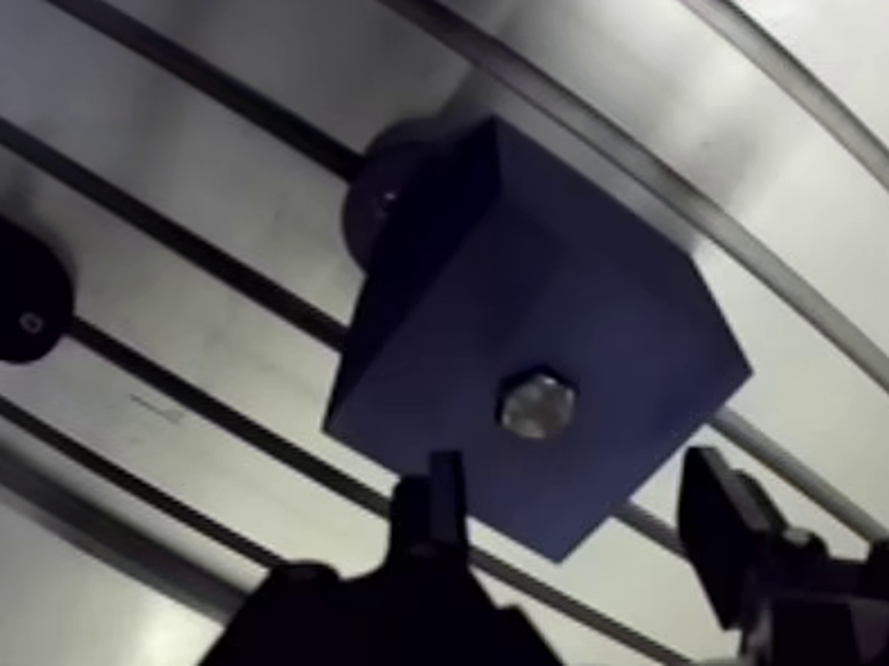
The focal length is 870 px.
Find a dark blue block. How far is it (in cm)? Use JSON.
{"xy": [525, 280], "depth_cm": 18.6}
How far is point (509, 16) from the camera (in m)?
0.218
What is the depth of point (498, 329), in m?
0.192
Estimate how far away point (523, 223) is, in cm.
17.9
